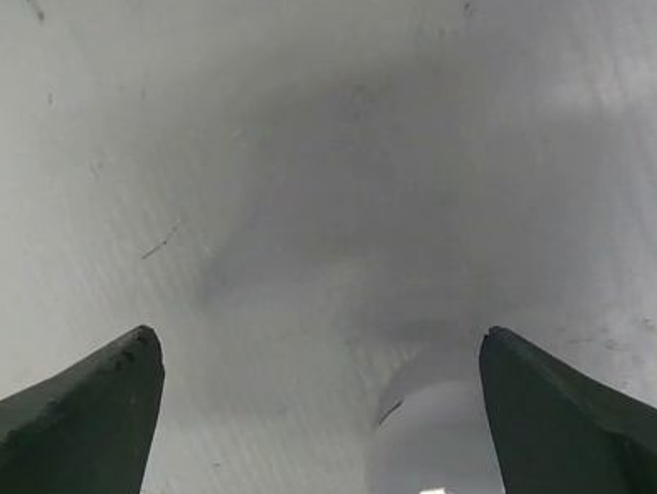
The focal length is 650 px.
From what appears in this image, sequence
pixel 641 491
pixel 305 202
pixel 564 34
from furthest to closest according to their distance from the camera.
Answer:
pixel 305 202, pixel 564 34, pixel 641 491

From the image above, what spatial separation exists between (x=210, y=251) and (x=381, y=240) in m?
0.045

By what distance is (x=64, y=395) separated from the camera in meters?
0.099

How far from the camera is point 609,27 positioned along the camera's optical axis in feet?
0.436

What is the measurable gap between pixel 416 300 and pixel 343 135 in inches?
1.71

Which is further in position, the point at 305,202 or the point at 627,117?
the point at 305,202

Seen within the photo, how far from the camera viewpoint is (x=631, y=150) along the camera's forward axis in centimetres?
13.8

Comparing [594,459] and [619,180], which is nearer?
[594,459]

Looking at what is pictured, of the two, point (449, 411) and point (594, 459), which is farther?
point (449, 411)

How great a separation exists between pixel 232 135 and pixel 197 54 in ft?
0.067

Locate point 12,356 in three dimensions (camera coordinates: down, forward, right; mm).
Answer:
(33, 192, -94)

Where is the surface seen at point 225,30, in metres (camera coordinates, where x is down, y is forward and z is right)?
(-0.050, 0.151, -0.024)

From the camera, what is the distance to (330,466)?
0.177 meters

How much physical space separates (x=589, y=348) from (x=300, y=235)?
0.074 meters

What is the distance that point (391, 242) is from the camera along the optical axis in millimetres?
156

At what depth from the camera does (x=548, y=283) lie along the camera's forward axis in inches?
5.90

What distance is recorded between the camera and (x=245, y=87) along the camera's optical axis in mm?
153

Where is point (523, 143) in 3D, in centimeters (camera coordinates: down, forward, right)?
(-2.3, 14.3, 4.3)

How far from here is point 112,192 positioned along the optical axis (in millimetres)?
169

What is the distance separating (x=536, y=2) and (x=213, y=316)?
0.354 ft

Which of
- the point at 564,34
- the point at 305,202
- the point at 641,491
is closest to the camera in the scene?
the point at 641,491

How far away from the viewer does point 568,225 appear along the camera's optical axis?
14.5 cm

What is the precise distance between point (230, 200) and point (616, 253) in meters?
0.092
